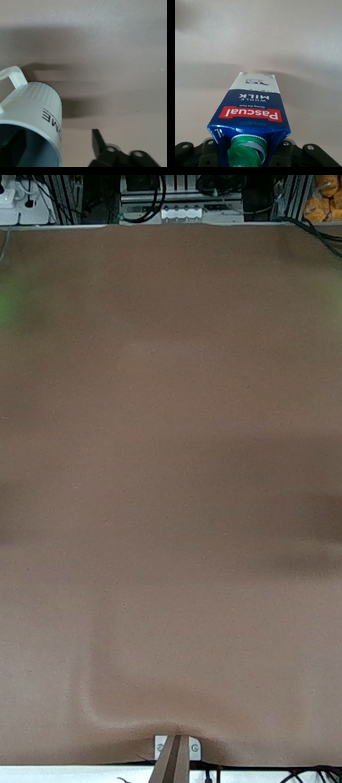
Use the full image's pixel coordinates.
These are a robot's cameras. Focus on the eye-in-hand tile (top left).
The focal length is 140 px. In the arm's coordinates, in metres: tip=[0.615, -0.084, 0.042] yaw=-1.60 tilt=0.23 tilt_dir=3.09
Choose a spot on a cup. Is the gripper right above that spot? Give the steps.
Cup: pixel (36, 104)
Going straight down, the gripper lands at: (59, 133)
Offset right in the picture: about -0.020 m
Offset up in the picture: about 0.047 m
Picture right, in the arm's axes = (cos(yaw), sin(yaw)) = (cos(-1.60), sin(-1.60)) = (-0.029, -1.000)
Picture up, in the arm's axes = (-sin(yaw), cos(yaw)) = (1.000, -0.029)
Move = offset right * picture right + offset up * picture up = -0.020 * (-0.029, -1.000) + 0.047 * (1.000, -0.029) = (0.048, 0.019) m
Target = tip + move = (0.615, -0.084) + (0.048, 0.019) = (0.663, -0.065) m
Distance to move = sqrt(0.048^2 + 0.019^2) = 0.052 m
Lined up (within 0.02 m)? 0.052 >= 0.02, so no
